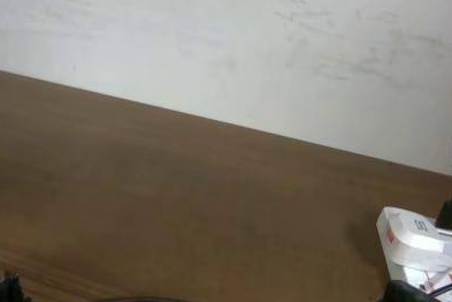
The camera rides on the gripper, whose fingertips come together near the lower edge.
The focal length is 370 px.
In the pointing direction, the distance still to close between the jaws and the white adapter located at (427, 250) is 19.6 cm.
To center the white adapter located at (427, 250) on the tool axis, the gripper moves 19.7 cm to the right and 14.0 cm down.
